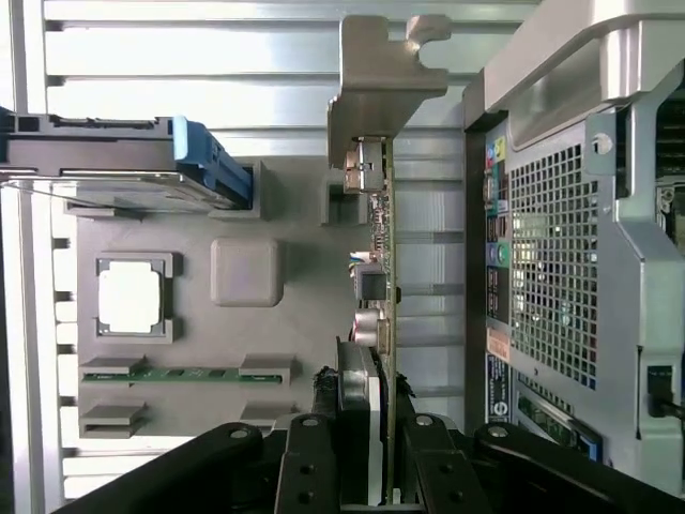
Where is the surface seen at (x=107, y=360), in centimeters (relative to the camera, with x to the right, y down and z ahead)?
(-16.7, 7.0, 29.9)

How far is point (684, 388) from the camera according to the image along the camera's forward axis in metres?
0.16

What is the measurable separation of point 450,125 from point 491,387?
19.7cm

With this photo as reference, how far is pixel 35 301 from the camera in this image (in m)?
0.31

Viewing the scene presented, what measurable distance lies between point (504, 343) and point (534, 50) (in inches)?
6.81

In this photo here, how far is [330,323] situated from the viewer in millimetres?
315

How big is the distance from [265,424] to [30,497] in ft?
0.65

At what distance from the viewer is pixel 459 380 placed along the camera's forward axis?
1.065 feet

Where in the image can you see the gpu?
(382, 258)

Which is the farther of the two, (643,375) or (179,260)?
(179,260)

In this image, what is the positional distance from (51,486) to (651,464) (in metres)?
0.39

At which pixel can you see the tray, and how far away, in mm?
(301, 322), 314 mm

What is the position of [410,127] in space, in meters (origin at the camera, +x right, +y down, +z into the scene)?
(0.052, -0.101, 0.318)

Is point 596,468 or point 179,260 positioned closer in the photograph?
point 596,468

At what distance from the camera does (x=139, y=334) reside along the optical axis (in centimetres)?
29.9

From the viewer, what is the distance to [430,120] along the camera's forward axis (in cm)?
31.7

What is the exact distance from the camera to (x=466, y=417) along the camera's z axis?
0.31m

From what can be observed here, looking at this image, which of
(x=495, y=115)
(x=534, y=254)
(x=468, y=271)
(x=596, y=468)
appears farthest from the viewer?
(x=468, y=271)

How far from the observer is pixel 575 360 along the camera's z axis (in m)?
0.20
